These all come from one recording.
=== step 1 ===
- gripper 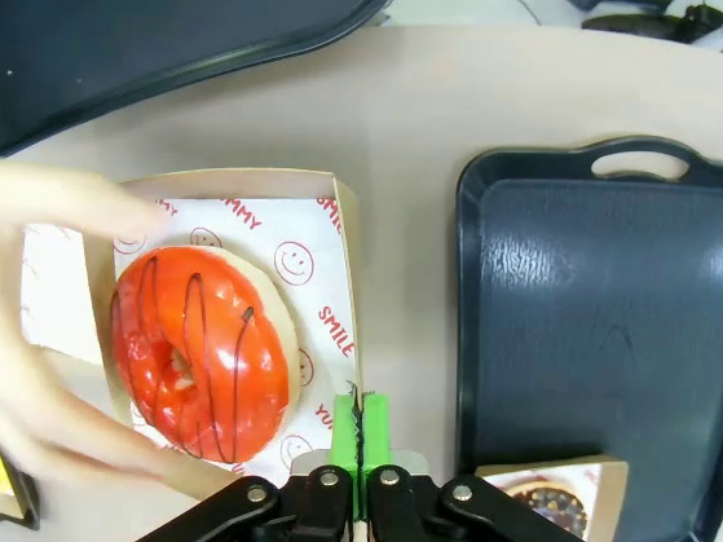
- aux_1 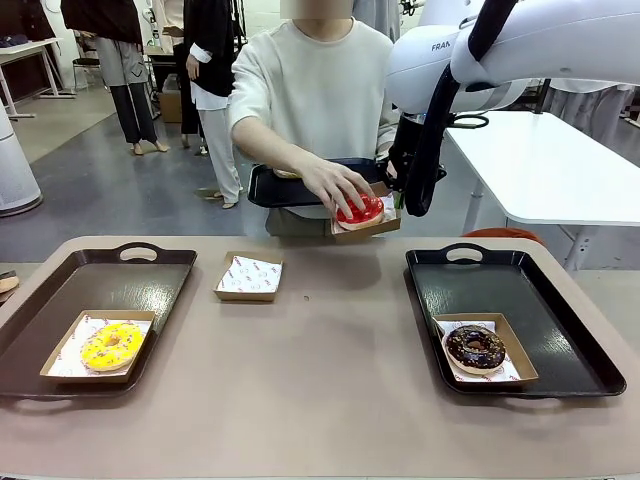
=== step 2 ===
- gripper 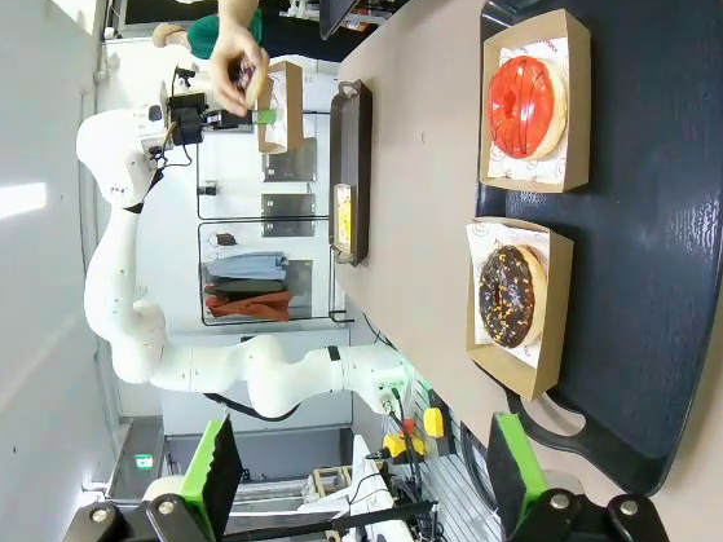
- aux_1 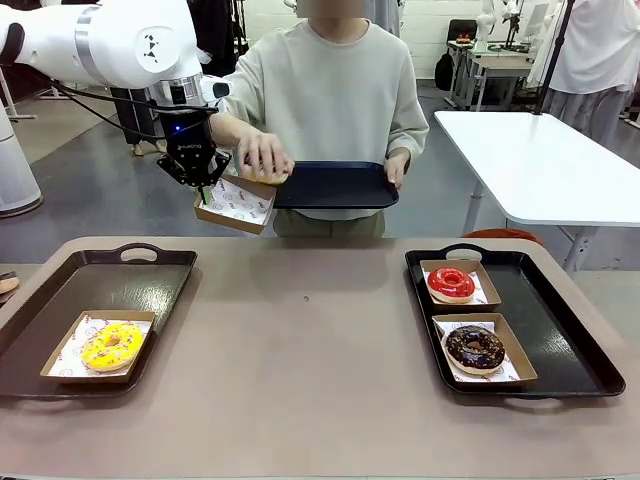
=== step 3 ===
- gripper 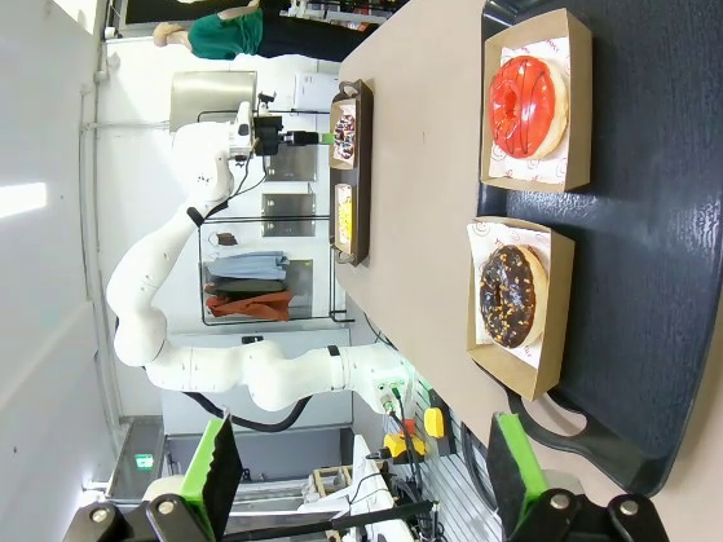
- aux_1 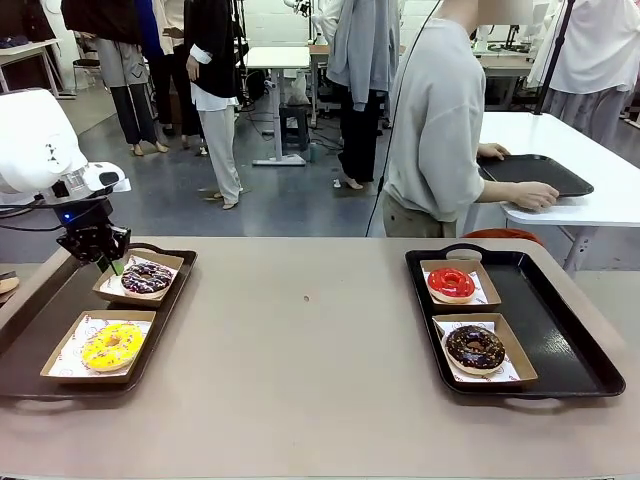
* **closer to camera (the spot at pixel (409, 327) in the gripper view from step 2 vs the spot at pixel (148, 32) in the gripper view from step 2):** the spot at pixel (409, 327) in the gripper view from step 2
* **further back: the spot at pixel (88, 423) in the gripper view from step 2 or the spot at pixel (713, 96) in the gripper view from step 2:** the spot at pixel (88, 423) in the gripper view from step 2
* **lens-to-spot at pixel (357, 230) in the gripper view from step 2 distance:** 932 mm
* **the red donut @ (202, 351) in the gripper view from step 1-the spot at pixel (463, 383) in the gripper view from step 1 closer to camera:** the red donut @ (202, 351) in the gripper view from step 1
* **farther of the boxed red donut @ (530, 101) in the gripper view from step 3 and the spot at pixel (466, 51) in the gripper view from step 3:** the spot at pixel (466, 51) in the gripper view from step 3
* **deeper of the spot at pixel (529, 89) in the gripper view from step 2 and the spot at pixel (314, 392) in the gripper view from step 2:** the spot at pixel (314, 392) in the gripper view from step 2
